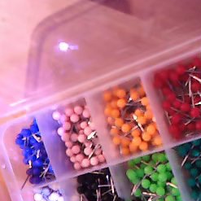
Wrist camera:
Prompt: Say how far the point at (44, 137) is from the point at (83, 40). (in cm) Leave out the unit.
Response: 5

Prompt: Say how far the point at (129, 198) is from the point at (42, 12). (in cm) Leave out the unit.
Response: 9

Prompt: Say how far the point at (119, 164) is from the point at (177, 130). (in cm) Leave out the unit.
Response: 3

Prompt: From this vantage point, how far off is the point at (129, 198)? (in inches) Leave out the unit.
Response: 6

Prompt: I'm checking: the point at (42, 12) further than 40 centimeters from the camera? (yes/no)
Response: no

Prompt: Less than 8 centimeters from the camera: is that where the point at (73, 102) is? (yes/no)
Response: no

